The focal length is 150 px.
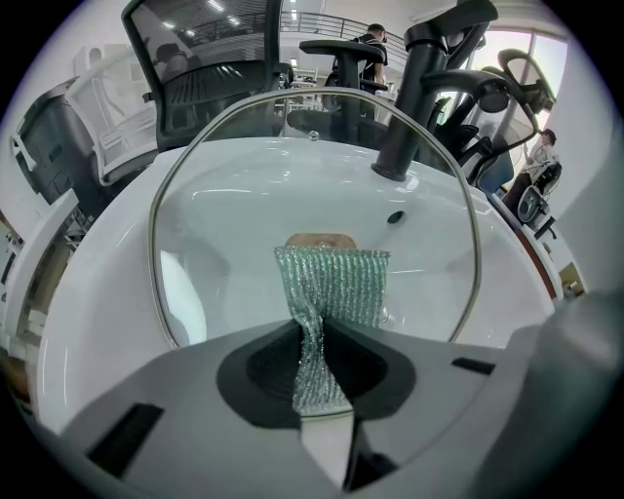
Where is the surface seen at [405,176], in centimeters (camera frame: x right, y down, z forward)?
(11.5, -8.9, 15.2)

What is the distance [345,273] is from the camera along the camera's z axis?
0.106 m

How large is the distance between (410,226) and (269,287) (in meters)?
0.188

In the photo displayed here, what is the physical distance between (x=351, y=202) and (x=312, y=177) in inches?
1.76

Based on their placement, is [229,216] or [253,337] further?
[229,216]

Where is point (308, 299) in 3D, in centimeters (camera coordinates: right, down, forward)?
(-0.2, 3.7, 10.4)

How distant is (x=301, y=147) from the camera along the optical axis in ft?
0.540

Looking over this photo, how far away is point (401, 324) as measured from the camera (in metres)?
0.170

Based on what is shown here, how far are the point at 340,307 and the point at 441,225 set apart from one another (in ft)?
0.591

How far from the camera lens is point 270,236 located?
0.149 m

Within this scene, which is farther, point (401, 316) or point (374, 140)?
point (374, 140)

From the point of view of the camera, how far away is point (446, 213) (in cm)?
15.1

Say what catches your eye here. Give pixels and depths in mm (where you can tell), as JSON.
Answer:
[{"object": "glass pot lid", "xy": [225, 195]}, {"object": "green scrub cloth", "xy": [331, 288], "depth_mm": 105}]

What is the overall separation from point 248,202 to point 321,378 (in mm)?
166

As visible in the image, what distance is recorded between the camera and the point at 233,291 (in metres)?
0.164

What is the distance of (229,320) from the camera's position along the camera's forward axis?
0.149 metres

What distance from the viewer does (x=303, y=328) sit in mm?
97

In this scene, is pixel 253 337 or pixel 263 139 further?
pixel 263 139
